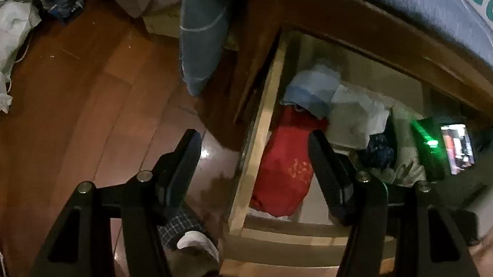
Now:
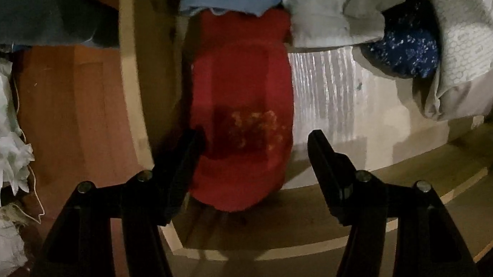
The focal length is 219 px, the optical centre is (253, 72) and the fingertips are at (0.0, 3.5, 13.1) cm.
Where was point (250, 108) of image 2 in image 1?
[302, 159]
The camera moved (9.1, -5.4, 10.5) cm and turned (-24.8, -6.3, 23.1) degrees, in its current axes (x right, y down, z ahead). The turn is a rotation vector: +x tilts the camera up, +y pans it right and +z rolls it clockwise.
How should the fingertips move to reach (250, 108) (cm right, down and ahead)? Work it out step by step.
In image 1: (302, 159)
Lens distortion: too large to triangulate
Depth by eye ≈ 10.9 cm
Right of the camera = (x - centre x) × depth / focal length = (250 - 253) × 10.9 / 219 = -0.1 cm
Down from the camera = (y - centre y) × depth / focal length = (108 - 72) × 10.9 / 219 = 1.8 cm
From the fingertips = (right, down, depth) - fingertips = (-0.1, 1.8, 10.9) - (0.0, 3.5, 13.1) = (-0.1, -1.7, -2.2) cm
If I closed now, would that point be between the fingertips? no
